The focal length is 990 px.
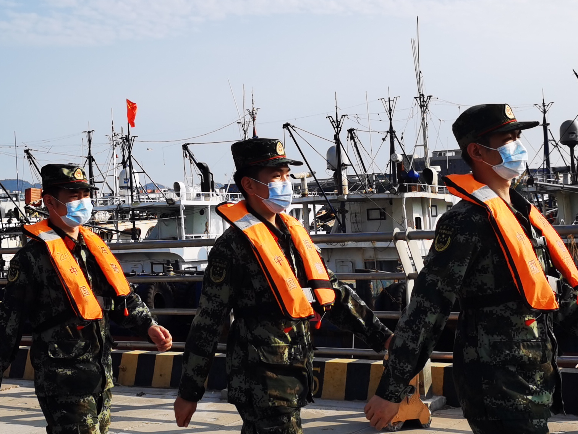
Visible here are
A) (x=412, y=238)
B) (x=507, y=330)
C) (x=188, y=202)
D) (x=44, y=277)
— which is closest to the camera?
(x=507, y=330)

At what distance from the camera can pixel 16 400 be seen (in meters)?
9.71

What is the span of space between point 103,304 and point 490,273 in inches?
84.6

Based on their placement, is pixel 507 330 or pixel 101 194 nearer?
pixel 507 330

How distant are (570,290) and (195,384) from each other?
1.64 meters

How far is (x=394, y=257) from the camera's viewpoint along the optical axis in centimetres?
2696

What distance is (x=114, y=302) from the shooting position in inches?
200

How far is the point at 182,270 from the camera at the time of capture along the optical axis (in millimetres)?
31869

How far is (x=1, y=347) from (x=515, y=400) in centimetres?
266

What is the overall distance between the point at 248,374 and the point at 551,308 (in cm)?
125

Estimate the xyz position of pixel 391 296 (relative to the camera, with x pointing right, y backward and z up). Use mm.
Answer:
(2043, -20000, -1595)

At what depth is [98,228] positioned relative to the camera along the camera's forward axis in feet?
102

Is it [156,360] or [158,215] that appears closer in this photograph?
[156,360]

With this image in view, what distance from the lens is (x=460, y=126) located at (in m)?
3.90

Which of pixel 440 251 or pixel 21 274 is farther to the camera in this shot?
pixel 21 274

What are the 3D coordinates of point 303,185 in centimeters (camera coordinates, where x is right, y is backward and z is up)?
(51, -3578, 114)

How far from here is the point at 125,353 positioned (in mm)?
10346

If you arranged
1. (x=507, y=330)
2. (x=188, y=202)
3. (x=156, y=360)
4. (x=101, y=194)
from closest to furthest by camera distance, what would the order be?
1. (x=507, y=330)
2. (x=156, y=360)
3. (x=188, y=202)
4. (x=101, y=194)

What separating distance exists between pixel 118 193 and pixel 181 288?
108 feet

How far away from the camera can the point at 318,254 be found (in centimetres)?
438

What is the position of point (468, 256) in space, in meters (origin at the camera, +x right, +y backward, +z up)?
(0.65, -3.65, -0.14)

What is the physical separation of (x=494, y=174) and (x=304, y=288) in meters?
0.98

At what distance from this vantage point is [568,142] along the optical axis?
32.0m
